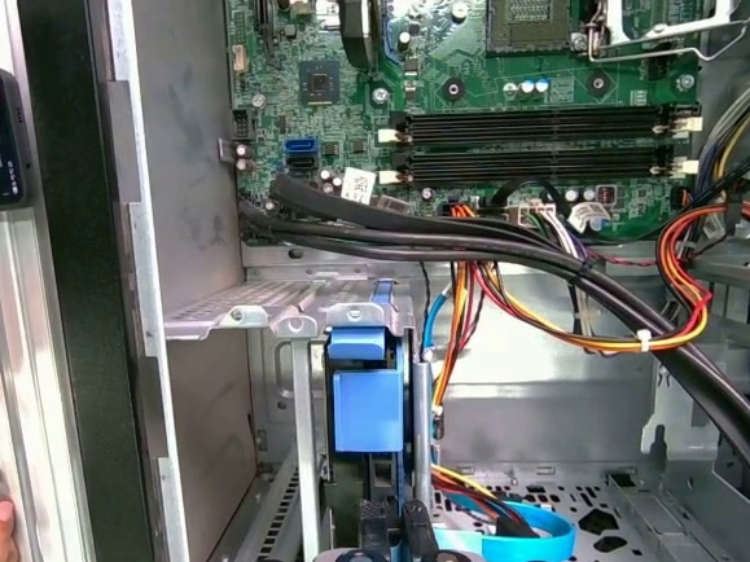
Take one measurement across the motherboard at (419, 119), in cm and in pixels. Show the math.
Physical size: about 23.6 cm
Endpoints: (233, 119), (700, 119)
Size in the image = 700 - 233 = 467 px
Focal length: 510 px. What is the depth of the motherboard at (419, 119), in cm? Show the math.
Distance from the camera = focal length * physical size / size in the image = 510 * 23.6 / 467 = 25.8 cm
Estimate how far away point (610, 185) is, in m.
0.268
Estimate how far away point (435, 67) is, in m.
0.269
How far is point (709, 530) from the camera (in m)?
0.260
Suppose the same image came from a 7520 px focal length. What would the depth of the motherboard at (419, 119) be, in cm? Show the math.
Distance from the camera = focal length * physical size / size in the image = 7520 * 23.6 / 467 = 380.0 cm
